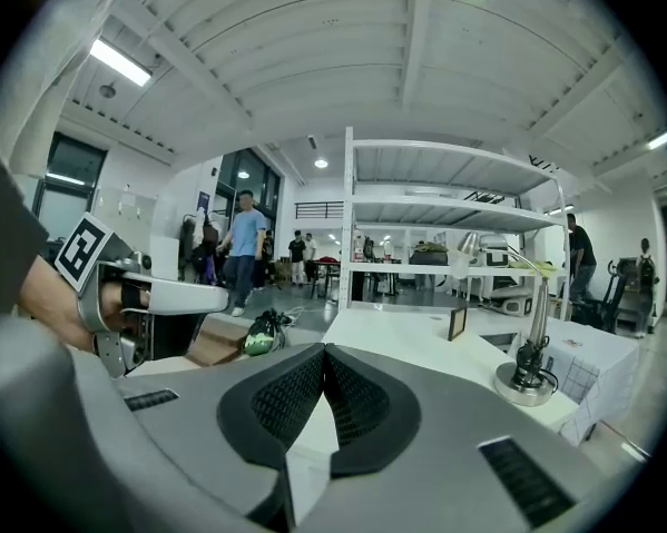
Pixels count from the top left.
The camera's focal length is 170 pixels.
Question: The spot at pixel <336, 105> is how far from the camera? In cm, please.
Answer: 144.2 cm.

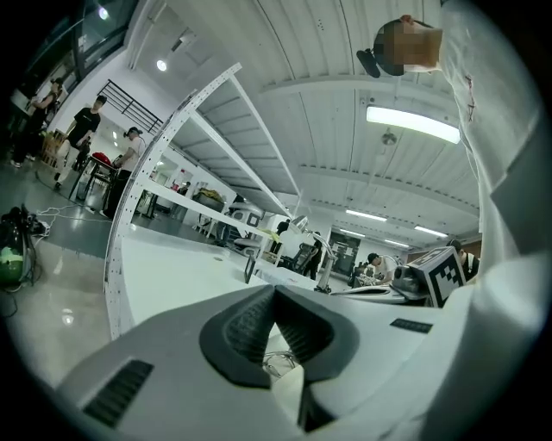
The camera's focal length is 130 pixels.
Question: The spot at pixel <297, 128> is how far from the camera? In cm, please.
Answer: 198.3 cm.

